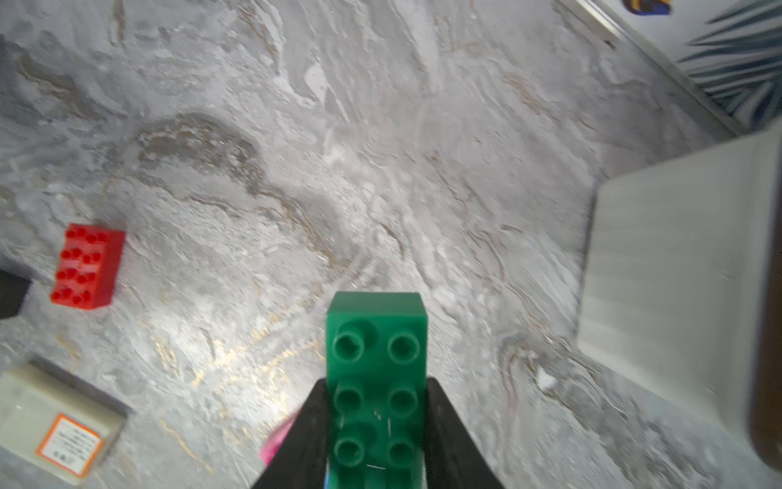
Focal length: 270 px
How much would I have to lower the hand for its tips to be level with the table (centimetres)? 17.0 centimetres
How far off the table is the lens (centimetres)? 26.6 centimetres
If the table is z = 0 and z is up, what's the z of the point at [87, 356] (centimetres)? 0.0 centimetres
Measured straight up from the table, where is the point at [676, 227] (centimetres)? 8.5 centimetres
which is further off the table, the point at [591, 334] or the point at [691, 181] the point at [691, 181]
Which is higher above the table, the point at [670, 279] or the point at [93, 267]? the point at [670, 279]
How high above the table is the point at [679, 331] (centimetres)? 9.6 centimetres
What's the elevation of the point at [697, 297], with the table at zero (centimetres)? 10.4 centimetres
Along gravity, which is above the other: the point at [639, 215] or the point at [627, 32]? the point at [639, 215]
